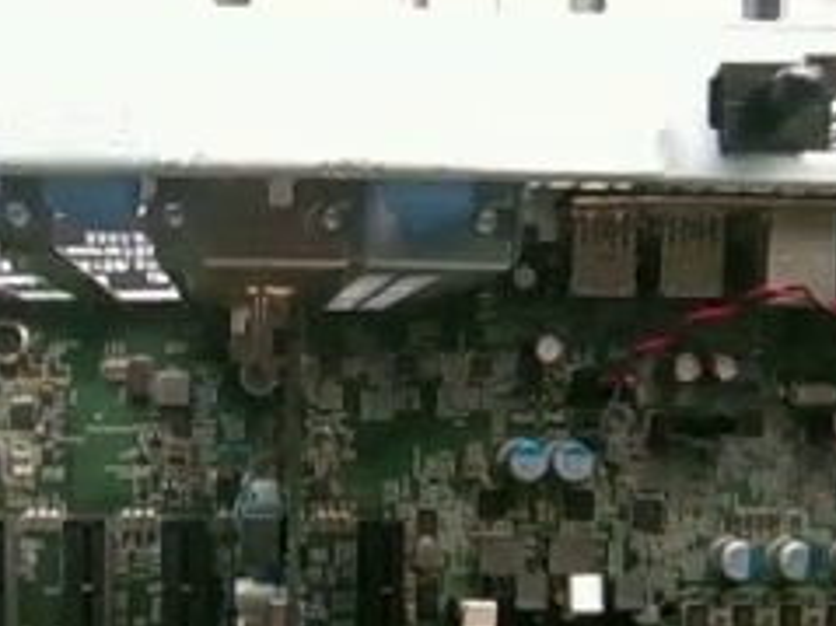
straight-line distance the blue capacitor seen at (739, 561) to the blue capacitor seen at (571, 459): 4 centimeters
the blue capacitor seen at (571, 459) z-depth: 29 centimeters
